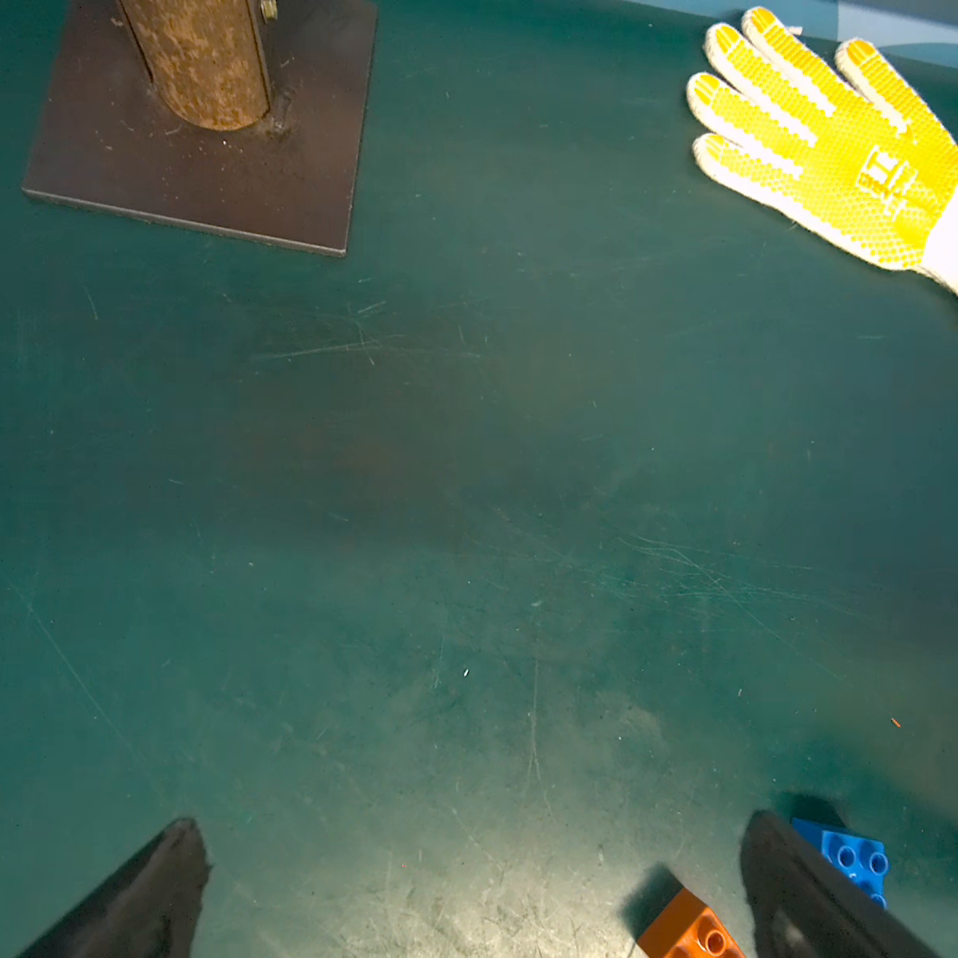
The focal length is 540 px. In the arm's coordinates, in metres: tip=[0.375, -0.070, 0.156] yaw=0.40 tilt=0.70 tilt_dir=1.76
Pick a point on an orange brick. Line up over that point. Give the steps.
Orange brick: at (691, 928)
Going straight down, the gripper lands at: (416, 701)
Error right in the image ≈ 0.112 m
Error up in the image ≈ -0.083 m
Image right, in the arm's axes = (cos(yaw), sin(yaw)) = (cos(0.40), sin(0.40)) = (0.921, 0.389)
Image up, in the arm's axes = (-sin(yaw), cos(yaw)) = (-0.389, 0.921)
Move = error right × image right + error up × image up = 0.112 × (0.921, 0.389) + (-0.083) × (-0.389, 0.921) = (0.135, -0.033) m
Goal = tip + move = (0.375, -0.070) + (0.135, -0.033) = (0.510, -0.103) m
Length of the move = √(0.135² + (-0.033)²) = 0.139 m
Lined up already (within 0.02 m)? 0.139 ≥ 0.02, so no
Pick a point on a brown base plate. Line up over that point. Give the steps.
Brown base plate: at (204, 149)
Going straight down, the gripper lands at: (416, 701)
Error right in the image ≈ -0.109 m
Error up in the image ≈ 0.246 m
Image right, in the arm's axes = (cos(yaw), sin(yaw)) = (cos(0.40), sin(0.40)) = (0.921, 0.389)
Image up, in the arm's axes = (-sin(yaw), cos(yaw)) = (-0.389, 0.921)
Move = error right × image right + error up × image up = -0.109 × (0.921, 0.389) + 0.246 × (-0.389, 0.921) = (-0.196, 0.184) m
Goal = tip + move = (0.375, -0.070) + (-0.196, 0.184) = (0.179, 0.114) m
Length of the move = √((-0.196)² + 0.184²) = 0.269 m
Lined up already (within 0.02 m)? 0.269 ≥ 0.02, so no
